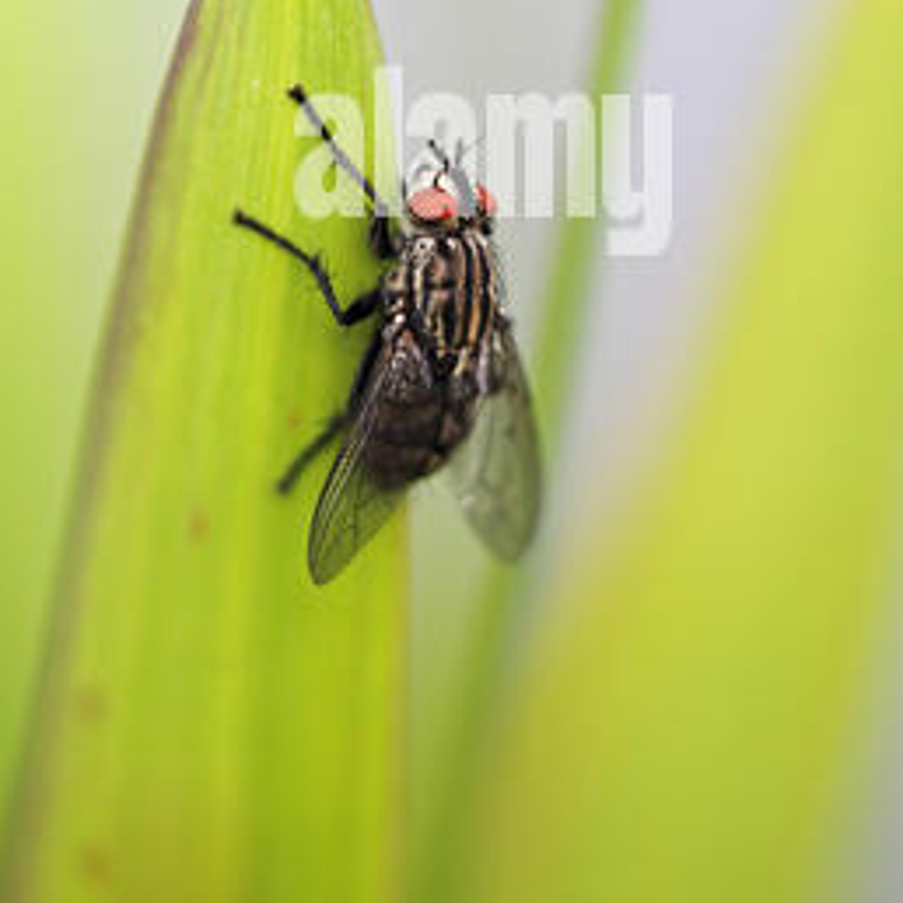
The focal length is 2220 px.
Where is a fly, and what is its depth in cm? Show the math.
Position in the image: (425, 372)
Endpoints: (432, 148), (502, 558)
Span in the image = sqrt((502 - 432)^2 + (558 - 148)^2) = 416 px
Physical span: about 1.4 cm
Depth = focal length * physical span / span in the image = 2220 * 1.4 / 416 = 7.5 cm
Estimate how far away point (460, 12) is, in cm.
9.0
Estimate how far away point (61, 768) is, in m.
0.060
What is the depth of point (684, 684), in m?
0.066
